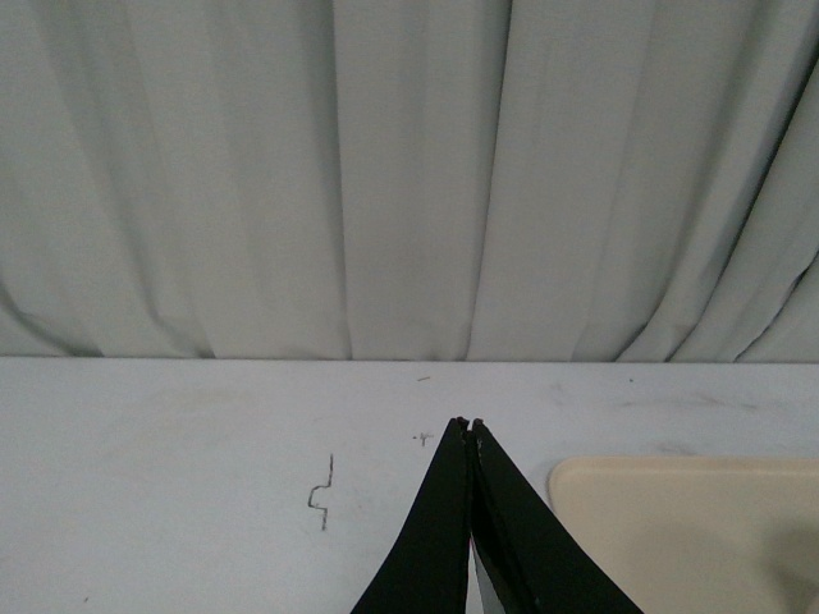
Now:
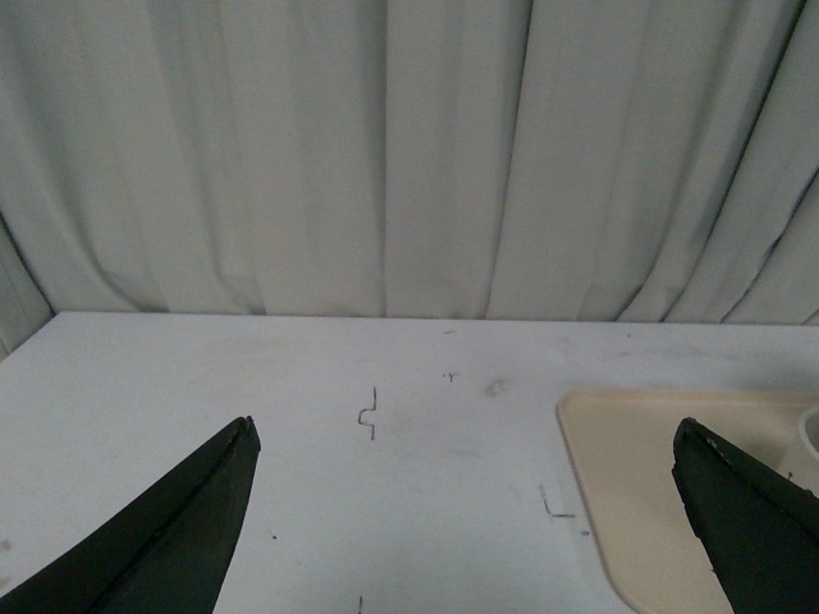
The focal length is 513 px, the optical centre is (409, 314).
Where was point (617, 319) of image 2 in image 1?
[617, 359]
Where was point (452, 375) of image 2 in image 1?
[424, 437]
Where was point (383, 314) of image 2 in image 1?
[349, 356]
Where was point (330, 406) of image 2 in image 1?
[276, 481]
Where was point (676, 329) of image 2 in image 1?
[686, 371]
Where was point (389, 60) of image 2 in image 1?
[337, 65]
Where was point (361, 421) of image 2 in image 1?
[312, 503]
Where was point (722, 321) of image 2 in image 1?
[737, 360]
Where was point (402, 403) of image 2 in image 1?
[363, 477]
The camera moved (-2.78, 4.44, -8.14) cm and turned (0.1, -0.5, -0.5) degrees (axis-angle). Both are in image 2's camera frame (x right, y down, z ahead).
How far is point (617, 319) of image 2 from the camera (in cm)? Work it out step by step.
Match in image 1: (617, 359)
Lens distortion: small
Without the rotation = (617, 359) rotated by (-0.1, 0.5, 0.5) degrees = (622, 362)
Shift in y = 362 − 319 = 43 px
Pixels from centre = 362 − 314 = 48 px
Depth = (focal length × move down − pixels from centre × move ahead) ÷ shift = (513 × 4.44 − 48 × (-8.14)) ÷ 43 = (2277.72 − (-390.72)) ÷ 43 = 2668.44 ÷ 43 = 62.1 cm
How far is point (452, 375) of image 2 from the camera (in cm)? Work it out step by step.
Match in image 1: (424, 437)
Lens distortion: small
Without the rotation = (424, 437) rotated by (-0.1, 0.5, 0.5) degrees = (427, 438)
Shift in y = 438 − 375 = 63 px
Pixels from centre = 438 − 314 = 124 px
Depth = (focal length × move down − pixels from centre × move ahead) ÷ shift = (513 × 4.44 − 124 × (-8.14)) ÷ 63 = (2277.72 − (-1009.36)) ÷ 63 = 3287.08 ÷ 63 = 52.2 cm
